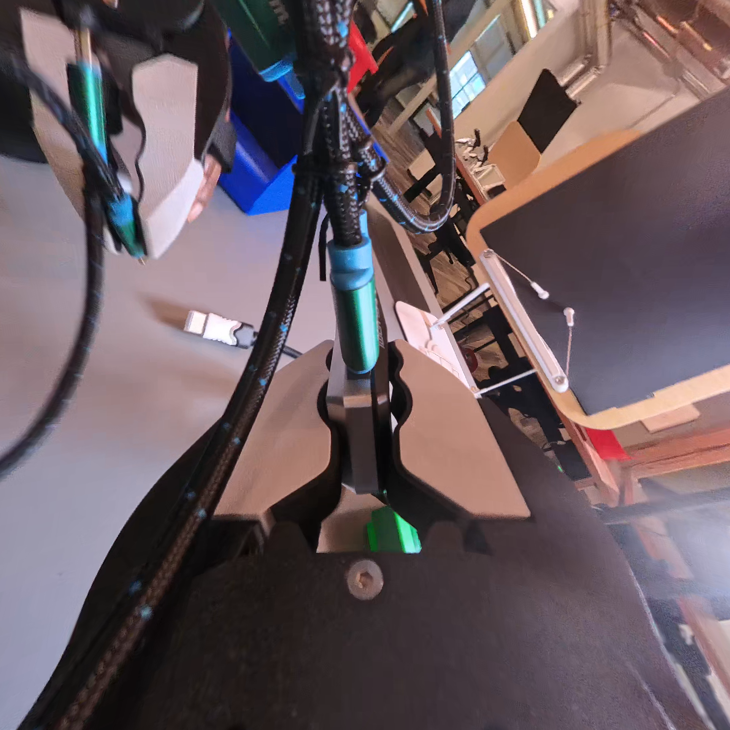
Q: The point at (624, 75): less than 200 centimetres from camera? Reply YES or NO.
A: NO.
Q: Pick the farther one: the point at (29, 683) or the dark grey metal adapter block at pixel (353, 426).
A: The point at (29, 683) is deeper.
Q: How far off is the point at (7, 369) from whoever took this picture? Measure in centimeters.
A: Depth: 15.1 centimetres.
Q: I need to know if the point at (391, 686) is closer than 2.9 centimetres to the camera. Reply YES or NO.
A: NO.
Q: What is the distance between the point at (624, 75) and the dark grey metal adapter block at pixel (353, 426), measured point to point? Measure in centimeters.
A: I get 600.6 centimetres.
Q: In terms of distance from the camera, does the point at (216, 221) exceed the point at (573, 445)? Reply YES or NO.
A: NO.
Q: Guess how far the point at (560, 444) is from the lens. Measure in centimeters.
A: That's 145.5 centimetres.
